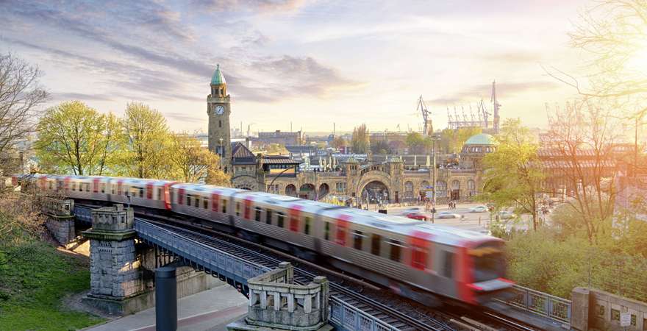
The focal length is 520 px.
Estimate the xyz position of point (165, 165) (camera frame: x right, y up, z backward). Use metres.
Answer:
(-18.35, -0.04, -59.84)

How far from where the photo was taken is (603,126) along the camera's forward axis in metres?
31.2

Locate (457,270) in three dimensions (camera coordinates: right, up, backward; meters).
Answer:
(4.39, -3.43, -16.92)

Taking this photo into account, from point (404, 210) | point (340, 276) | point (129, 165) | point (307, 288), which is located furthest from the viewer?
point (404, 210)

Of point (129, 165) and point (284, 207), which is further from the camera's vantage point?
point (129, 165)

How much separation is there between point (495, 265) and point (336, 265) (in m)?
7.89

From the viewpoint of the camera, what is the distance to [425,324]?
16547 mm

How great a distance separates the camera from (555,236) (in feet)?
113

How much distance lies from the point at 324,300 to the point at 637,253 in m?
13.9

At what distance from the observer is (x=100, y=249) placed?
3719 centimetres

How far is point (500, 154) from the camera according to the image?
3862cm

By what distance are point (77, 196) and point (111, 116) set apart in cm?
1535

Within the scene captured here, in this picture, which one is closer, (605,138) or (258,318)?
(258,318)

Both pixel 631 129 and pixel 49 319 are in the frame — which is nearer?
pixel 631 129

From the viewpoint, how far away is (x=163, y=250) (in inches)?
1346

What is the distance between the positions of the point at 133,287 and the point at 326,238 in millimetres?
20760

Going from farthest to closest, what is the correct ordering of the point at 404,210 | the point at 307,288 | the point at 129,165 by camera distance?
the point at 404,210 > the point at 129,165 > the point at 307,288

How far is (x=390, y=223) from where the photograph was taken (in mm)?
20344

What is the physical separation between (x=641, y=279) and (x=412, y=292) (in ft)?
27.1

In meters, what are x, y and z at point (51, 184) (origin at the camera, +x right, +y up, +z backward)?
(-25.91, -1.79, -49.28)

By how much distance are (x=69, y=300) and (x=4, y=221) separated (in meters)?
7.34

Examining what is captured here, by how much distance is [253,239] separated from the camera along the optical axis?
30156mm

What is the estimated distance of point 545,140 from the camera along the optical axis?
37969mm
